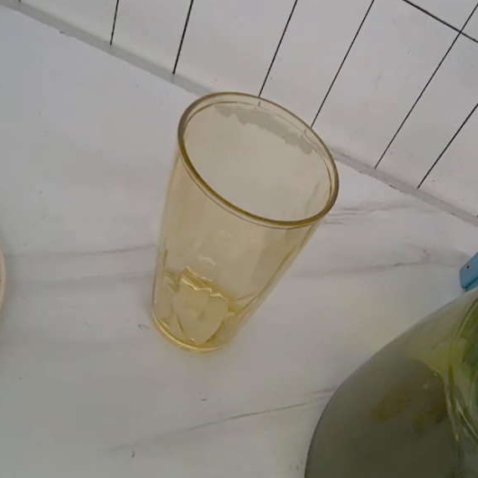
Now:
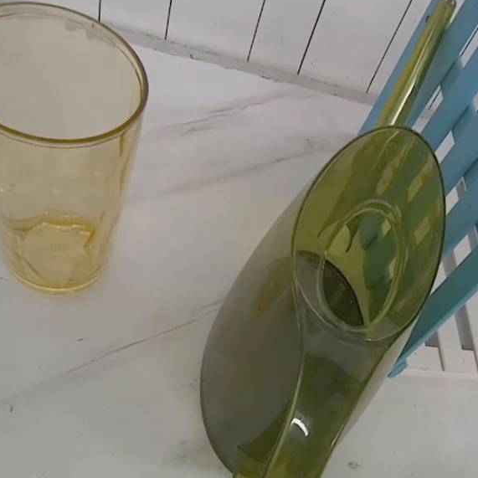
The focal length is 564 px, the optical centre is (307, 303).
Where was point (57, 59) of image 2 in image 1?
[256, 144]
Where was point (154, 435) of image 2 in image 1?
out of view
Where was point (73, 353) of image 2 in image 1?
[194, 412]
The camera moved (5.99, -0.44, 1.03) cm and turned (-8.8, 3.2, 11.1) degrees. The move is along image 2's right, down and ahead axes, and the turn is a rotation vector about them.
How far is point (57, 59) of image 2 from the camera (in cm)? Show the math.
Same point in image 1: (256, 144)
Lens distortion: small, but non-square pixels can throw off triangulation
Depth by eye: about 27.9 cm
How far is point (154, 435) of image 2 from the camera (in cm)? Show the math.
Same point in image 1: out of view, so can't triangulate
Depth by eye: about 33.1 cm
